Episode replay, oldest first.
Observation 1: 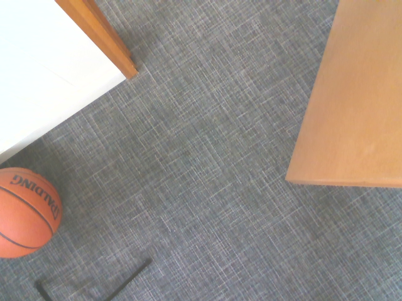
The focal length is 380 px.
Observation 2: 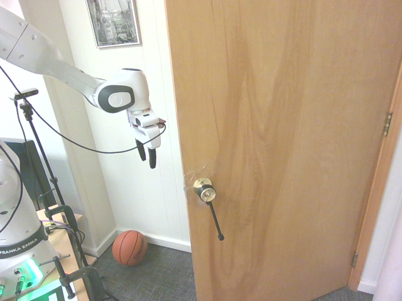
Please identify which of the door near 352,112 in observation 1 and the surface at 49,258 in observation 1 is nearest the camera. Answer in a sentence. That would be the door near 352,112 in observation 1.
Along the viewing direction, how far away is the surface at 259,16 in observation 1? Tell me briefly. 1.113 meters.
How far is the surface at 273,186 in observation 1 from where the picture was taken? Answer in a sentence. I'd estimate 1.077 meters.
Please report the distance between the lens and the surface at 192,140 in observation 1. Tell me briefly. About 1.096 meters from the camera.
